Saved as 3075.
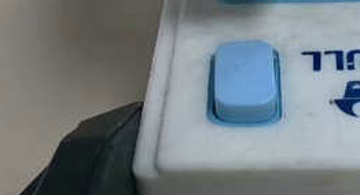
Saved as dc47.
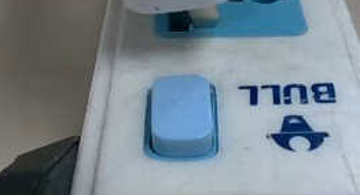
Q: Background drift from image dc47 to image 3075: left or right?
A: Right
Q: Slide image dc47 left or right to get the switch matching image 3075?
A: Right
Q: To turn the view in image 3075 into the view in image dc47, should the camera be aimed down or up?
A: Up
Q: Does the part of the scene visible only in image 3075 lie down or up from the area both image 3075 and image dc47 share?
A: Down
